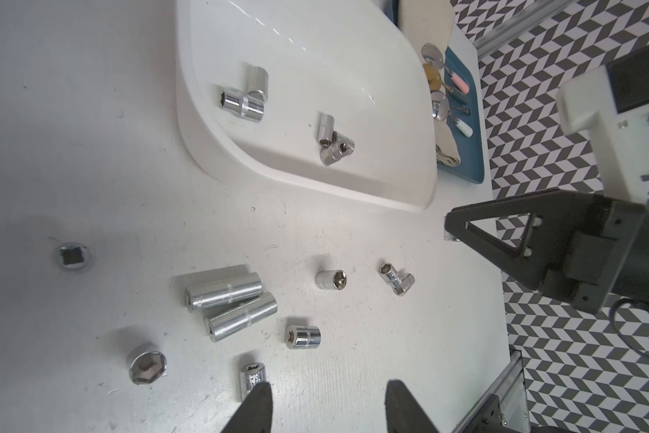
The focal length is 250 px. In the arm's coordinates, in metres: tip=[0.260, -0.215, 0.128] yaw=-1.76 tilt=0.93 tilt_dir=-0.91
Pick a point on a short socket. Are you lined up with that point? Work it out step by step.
Short socket: at (301, 336)
Going straight down, the gripper lands at: (213, 341)
Gap right in the picture: about 0.070 m
Gap up in the picture: about -0.004 m
Picture right, in the arm's axes = (cos(yaw), sin(yaw)) = (cos(-1.76), sin(-1.76)) = (-0.188, -0.982)
Picture up, in the arm's axes = (-sin(yaw), cos(yaw)) = (0.982, -0.188)
Move = gap right * picture right + gap up * picture up = 0.070 * (-0.188, -0.982) + (-0.004) * (0.982, -0.188) = (-0.017, -0.068) m
Target = tip + move = (0.260, -0.215) + (-0.017, -0.068) = (0.243, -0.283) m
Distance to move = sqrt((-0.017)^2 + (-0.068)^2) = 0.070 m
Lined up (within 0.02 m)? 0.070 >= 0.02, so no
